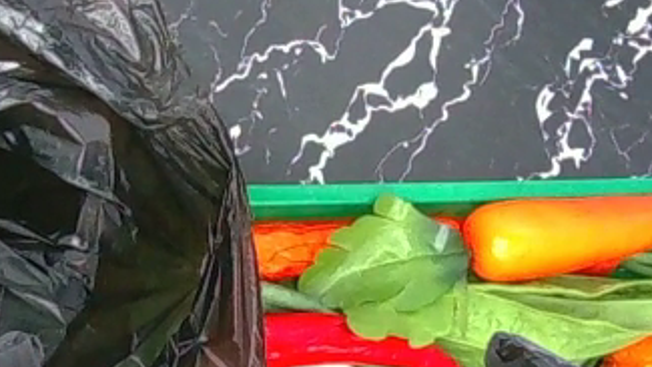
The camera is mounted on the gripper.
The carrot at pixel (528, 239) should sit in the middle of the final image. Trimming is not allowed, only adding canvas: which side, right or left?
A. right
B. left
A. right
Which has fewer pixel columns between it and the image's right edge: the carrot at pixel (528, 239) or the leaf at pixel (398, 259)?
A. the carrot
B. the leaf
A. the carrot
